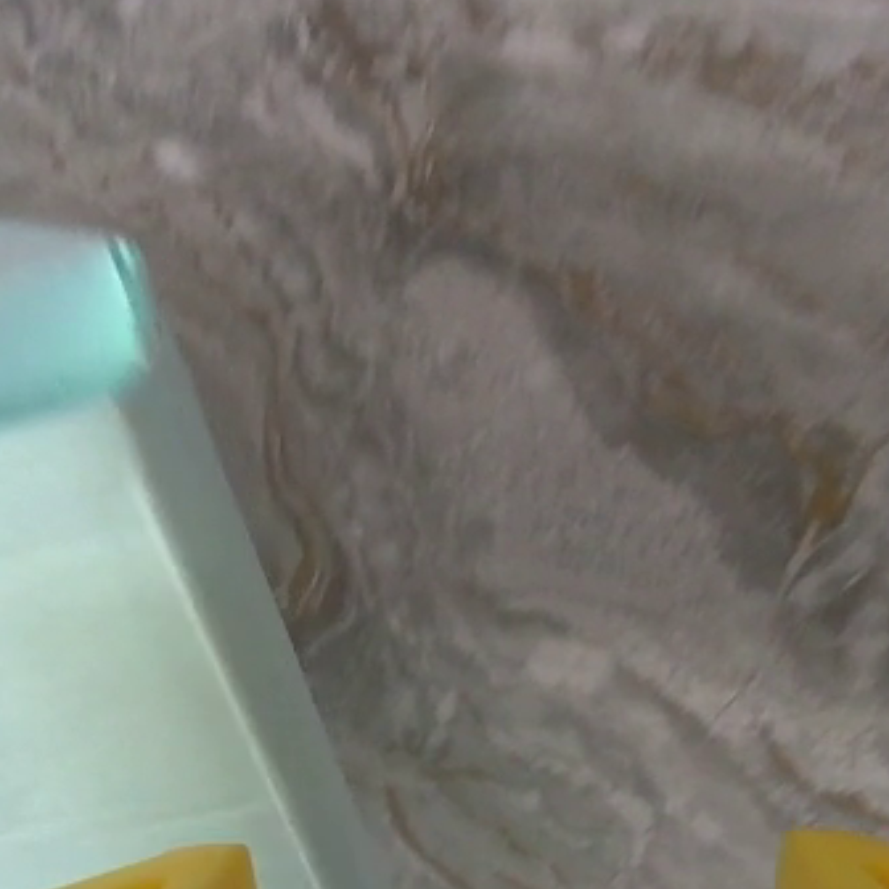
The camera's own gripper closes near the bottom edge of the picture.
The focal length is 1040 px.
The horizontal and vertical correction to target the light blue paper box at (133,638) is 0.039m to the left and 0.013m up.
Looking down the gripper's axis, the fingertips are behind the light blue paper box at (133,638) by 0.021m.
